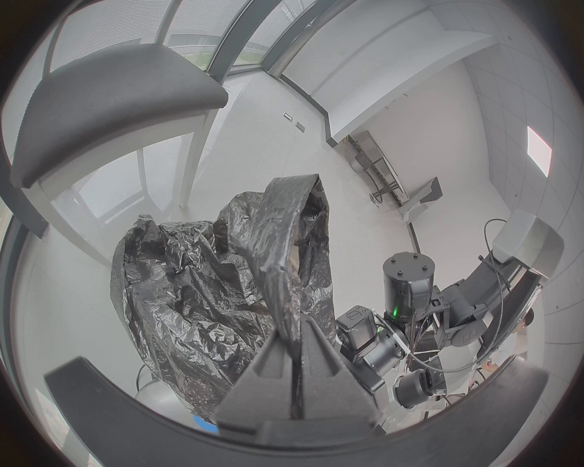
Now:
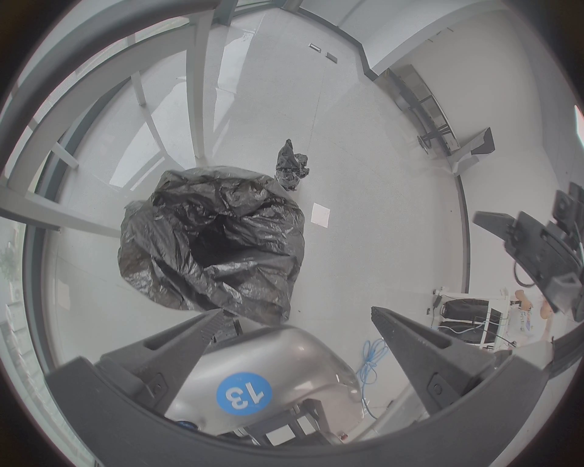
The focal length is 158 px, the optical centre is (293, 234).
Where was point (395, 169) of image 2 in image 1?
[347, 224]
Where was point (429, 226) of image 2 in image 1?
[381, 270]
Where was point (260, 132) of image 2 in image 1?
[234, 190]
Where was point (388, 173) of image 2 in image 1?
[341, 227]
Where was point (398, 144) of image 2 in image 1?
[350, 202]
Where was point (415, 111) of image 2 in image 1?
[369, 170]
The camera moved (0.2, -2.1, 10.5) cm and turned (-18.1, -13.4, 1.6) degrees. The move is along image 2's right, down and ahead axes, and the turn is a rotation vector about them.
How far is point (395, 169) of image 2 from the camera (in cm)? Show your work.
In image 1: (347, 224)
Lens distortion: too large to triangulate
Depth by eye ≈ 94.9 cm
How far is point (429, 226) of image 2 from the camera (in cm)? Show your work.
In image 1: (381, 270)
Lens distortion: too large to triangulate
Depth by eye ≈ 113.7 cm
